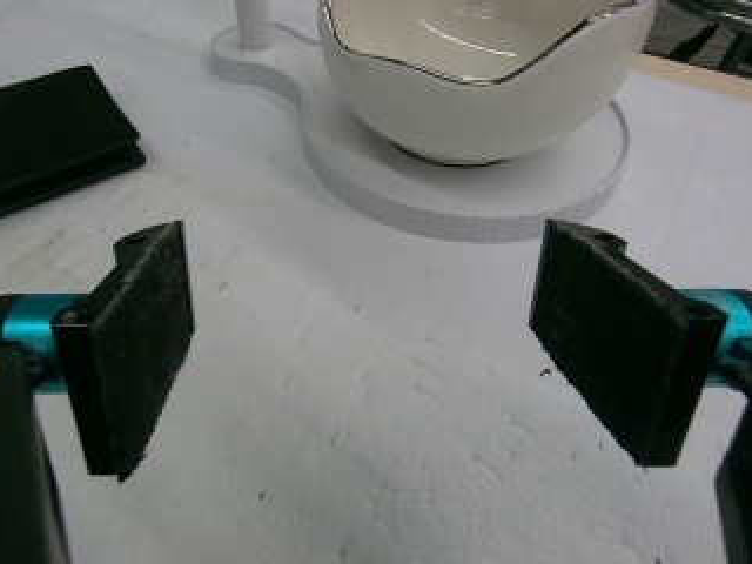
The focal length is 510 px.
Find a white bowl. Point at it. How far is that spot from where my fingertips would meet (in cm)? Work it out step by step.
Where the fingertips would meet: pixel (362, 311), depth ≈ 11.2 cm
White bowl: pixel (489, 104), depth ≈ 18.4 cm
Forward = object depth - fingertip depth = 18.4 - 11.2 = 7.2 cm
Right of the fingertips ≈ 5.2 cm
Down from the fingertips ≈ -7.0 cm
Straight-line distance = √(forward² + right² + down²) = √(7.2² + 5.2² + (-7.0)²) = 11.3 cm
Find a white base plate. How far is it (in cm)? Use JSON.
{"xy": [482, 205], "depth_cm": 22.3}
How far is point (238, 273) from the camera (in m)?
0.216
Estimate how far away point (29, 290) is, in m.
0.212
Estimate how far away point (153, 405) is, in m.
0.091
